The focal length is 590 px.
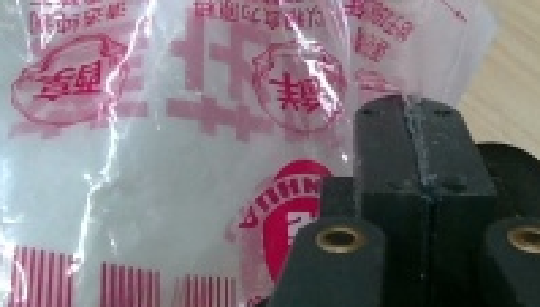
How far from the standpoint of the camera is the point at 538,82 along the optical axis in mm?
257

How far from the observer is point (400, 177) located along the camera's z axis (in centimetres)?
8.2

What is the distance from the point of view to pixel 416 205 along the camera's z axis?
0.257 feet

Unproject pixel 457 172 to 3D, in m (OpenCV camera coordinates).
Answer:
(0.027, 0.003, 0.082)

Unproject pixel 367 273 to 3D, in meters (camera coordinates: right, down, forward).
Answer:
(0.011, 0.013, 0.066)

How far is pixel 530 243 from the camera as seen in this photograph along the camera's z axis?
0.069 m

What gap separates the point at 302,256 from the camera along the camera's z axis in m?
0.070

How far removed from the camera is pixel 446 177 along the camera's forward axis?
8.1cm

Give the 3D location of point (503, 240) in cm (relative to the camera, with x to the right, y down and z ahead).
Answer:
(2.8, 1.1, 6.9)

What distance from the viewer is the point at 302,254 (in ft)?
0.232

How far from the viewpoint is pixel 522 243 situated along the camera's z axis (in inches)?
2.70

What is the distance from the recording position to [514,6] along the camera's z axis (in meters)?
0.291
